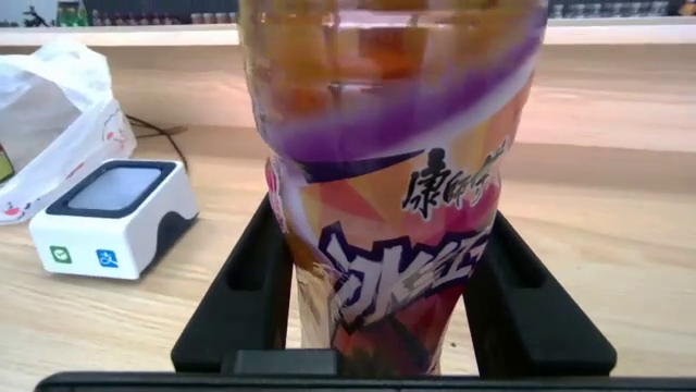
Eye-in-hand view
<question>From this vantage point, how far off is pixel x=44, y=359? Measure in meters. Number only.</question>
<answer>0.228</answer>
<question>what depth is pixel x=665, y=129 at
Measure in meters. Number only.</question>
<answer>0.417</answer>
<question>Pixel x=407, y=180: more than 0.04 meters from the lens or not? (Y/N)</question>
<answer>Y</answer>
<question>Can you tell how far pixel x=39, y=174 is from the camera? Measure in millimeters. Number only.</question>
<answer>376</answer>
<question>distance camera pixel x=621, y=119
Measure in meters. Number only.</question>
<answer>0.425</answer>
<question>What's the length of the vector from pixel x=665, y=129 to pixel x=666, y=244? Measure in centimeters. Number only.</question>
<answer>20.9</answer>
